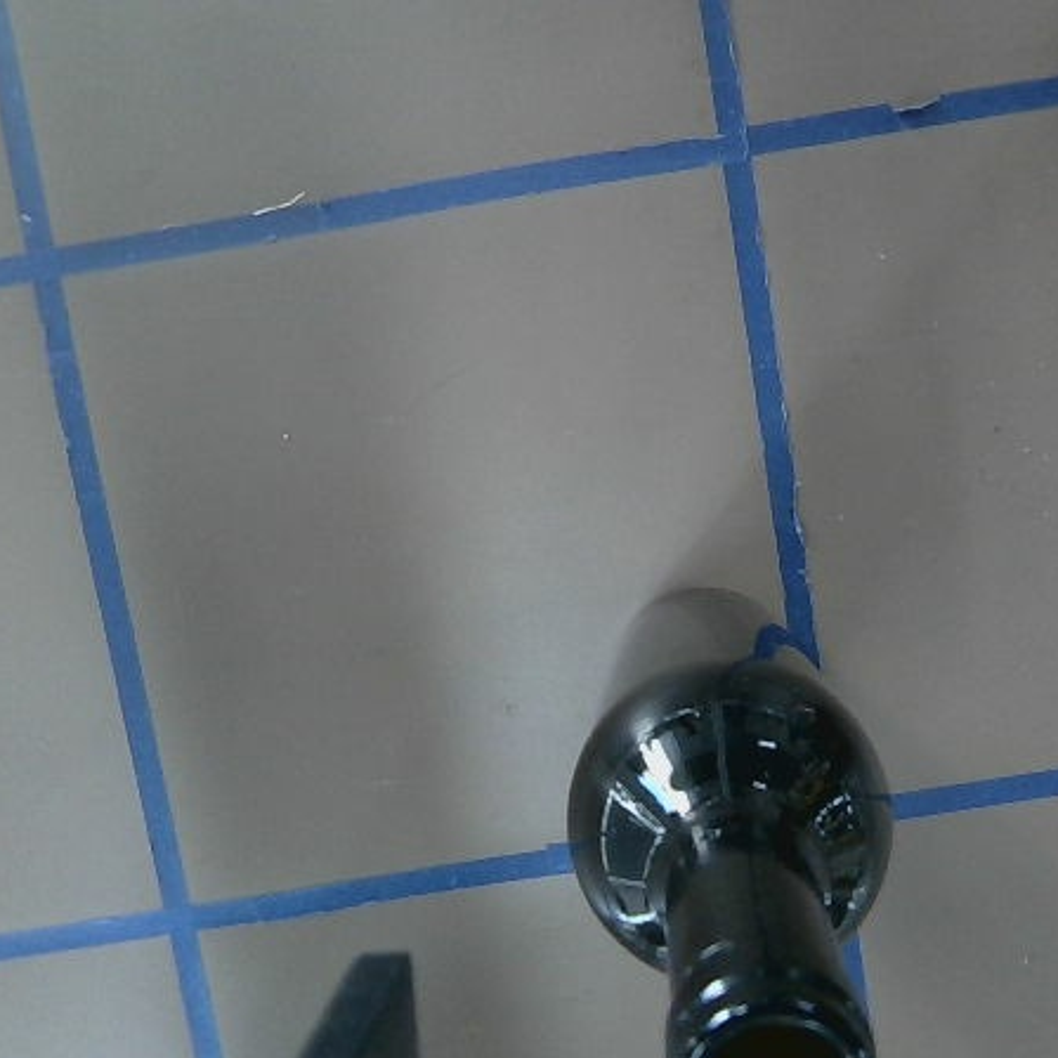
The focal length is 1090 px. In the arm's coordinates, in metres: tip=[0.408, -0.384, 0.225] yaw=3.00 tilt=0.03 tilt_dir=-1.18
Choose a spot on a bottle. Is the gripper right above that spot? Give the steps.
Bottle: pixel (730, 815)
Spot straight below the gripper: (742, 970)
Error right in the image ≈ 0.001 m
Error up in the image ≈ 0.007 m
Image right, in the arm's axes = (cos(yaw), sin(yaw)) = (cos(3.00), sin(3.00)) = (-0.990, 0.141)
Image up, in the arm's axes = (-sin(yaw), cos(yaw)) = (-0.141, -0.990)
Move = error right × image right + error up × image up = 0.001 × (-0.990, 0.141) + 0.007 × (-0.141, -0.990) = (-0.002, -0.007) m
Target = tip + move = (0.408, -0.384) + (-0.002, -0.007) = (0.406, -0.391) m
Distance to move = √((-0.002)² + (-0.007)²) = 0.007 m
Lined up (within 0.02 m)? 0.007 < 0.02, so yes
